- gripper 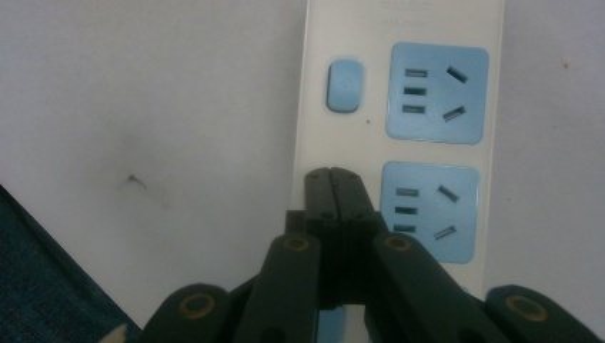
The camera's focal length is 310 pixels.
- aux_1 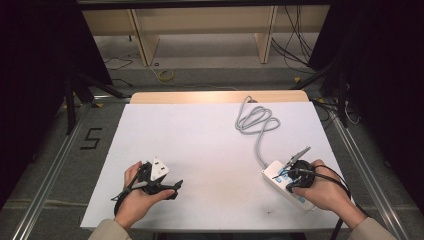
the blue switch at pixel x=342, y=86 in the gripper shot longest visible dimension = 1.8 cm.
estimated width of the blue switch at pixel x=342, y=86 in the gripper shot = 1.2 cm.
